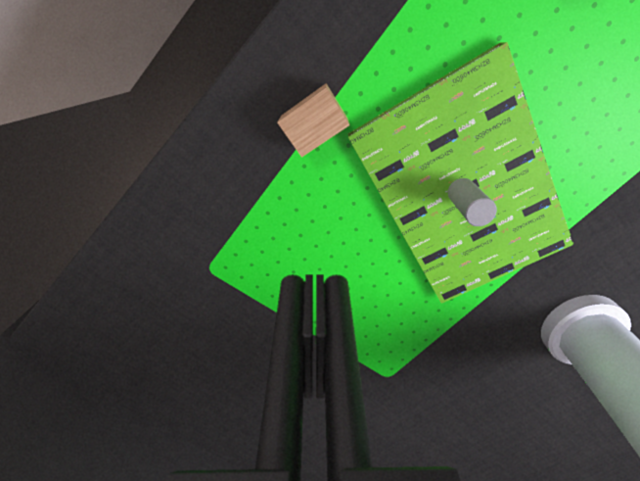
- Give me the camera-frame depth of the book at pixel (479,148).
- 337 millimetres
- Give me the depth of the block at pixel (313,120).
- 309 millimetres
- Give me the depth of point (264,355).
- 473 millimetres
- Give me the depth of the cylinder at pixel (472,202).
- 305 millimetres
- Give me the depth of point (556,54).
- 313 millimetres
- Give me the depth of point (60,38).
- 667 millimetres
